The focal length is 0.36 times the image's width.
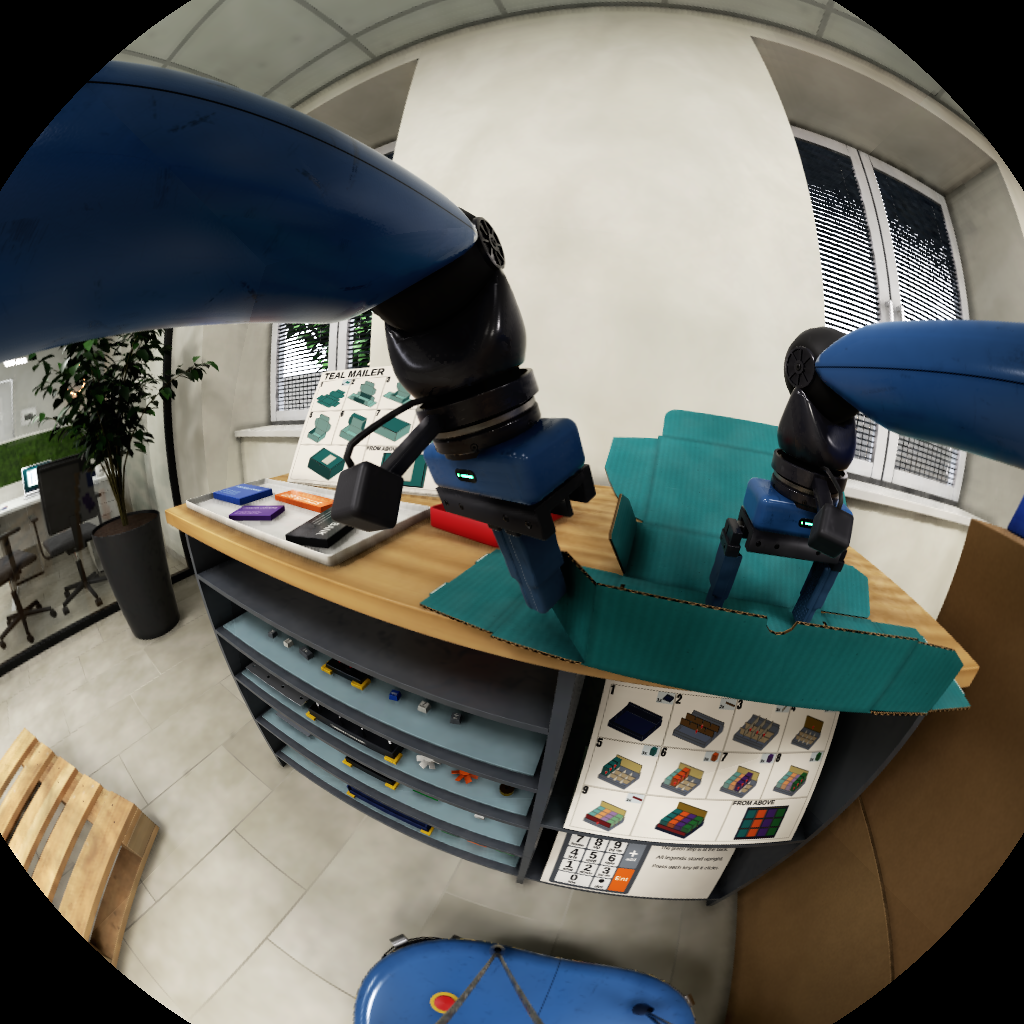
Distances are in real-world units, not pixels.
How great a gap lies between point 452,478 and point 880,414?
0.894ft

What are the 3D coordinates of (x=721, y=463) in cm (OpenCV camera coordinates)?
(29.1, -6.7, 44.5)

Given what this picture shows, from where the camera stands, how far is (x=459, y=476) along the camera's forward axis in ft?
0.68

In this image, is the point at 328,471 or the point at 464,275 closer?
the point at 464,275

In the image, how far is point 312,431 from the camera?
765mm

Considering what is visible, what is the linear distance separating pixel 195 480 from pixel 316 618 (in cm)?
186.8

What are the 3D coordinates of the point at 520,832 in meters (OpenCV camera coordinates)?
(0.018, 0.673, 0.556)

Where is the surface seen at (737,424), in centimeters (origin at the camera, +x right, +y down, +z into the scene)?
(34.9, -13.5, 47.9)

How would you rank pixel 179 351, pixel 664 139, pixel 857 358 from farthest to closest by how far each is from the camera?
pixel 179 351 > pixel 664 139 > pixel 857 358

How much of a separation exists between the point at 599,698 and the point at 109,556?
2108 mm

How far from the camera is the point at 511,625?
29.6 cm

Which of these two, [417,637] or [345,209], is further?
[417,637]

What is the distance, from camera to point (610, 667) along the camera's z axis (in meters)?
0.24

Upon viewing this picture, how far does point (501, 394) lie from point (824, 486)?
0.757ft

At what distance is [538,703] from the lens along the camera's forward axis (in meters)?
0.40

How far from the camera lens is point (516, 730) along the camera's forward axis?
1.681 ft

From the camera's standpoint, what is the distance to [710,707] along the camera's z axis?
1.400 ft

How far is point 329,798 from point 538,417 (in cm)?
120.1

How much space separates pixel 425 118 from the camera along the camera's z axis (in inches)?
26.53

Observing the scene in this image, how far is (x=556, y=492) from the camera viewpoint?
18.4cm

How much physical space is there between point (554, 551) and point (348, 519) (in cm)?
14.4

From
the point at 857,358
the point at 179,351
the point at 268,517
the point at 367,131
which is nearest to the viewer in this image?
the point at 857,358
